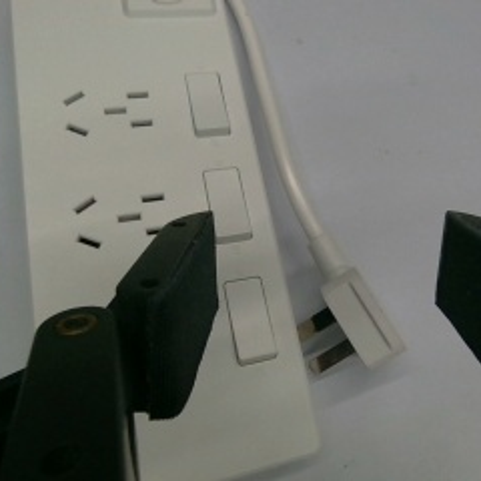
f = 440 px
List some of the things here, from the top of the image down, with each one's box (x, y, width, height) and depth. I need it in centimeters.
white power strip: [12, 0, 307, 481], 16.7 cm
white power plug: [226, 0, 179, 373], 15.5 cm

